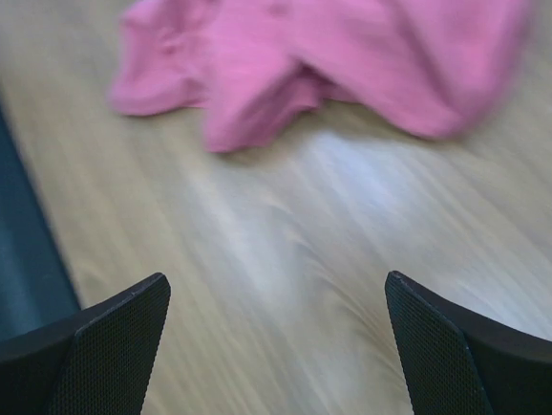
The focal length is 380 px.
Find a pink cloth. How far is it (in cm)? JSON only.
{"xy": [428, 62], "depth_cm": 21.6}
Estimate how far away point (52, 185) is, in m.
0.357
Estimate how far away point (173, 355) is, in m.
0.288
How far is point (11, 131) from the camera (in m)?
0.387
